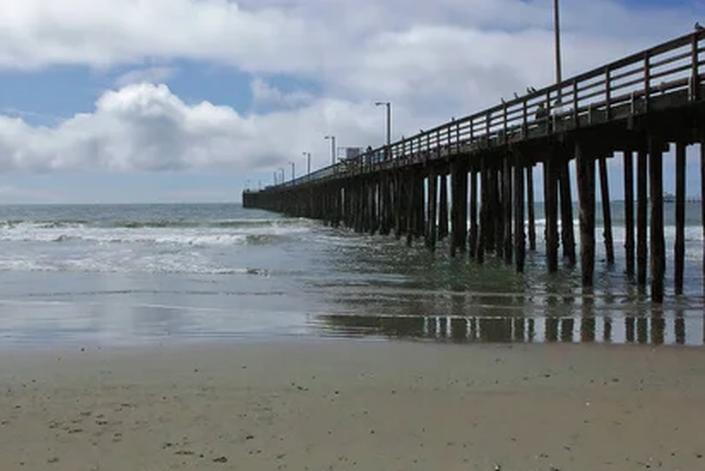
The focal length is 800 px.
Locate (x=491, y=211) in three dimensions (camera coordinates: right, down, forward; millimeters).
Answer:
(4286, -741, 24681)

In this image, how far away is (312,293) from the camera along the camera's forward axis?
15200 mm

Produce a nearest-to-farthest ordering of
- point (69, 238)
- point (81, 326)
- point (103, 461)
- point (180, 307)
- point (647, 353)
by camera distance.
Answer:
point (103, 461) → point (647, 353) → point (81, 326) → point (180, 307) → point (69, 238)

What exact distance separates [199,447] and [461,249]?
2059 cm

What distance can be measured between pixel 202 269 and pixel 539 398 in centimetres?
1518

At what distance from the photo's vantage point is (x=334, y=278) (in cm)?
1843

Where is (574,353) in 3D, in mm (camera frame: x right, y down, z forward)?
(2309, 1229, 8436)

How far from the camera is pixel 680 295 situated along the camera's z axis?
47.6ft

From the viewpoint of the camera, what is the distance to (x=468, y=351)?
860 cm

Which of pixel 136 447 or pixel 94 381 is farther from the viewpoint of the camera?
pixel 94 381

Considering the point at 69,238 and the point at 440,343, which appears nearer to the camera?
the point at 440,343

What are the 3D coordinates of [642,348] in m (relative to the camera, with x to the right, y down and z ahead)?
(3.13, 1.22, 8.75)

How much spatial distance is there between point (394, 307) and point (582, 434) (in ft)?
25.3

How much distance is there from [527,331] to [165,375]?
4.87m

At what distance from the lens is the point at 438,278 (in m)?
18.2

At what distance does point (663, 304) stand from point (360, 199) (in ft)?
103

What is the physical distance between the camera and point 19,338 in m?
9.57

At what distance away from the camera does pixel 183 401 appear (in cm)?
623

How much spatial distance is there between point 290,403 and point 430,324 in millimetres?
4900

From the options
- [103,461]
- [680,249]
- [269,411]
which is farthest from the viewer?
[680,249]

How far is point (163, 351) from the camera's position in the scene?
28.2ft

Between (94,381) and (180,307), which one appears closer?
(94,381)

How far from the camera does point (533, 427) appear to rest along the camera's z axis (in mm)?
5491
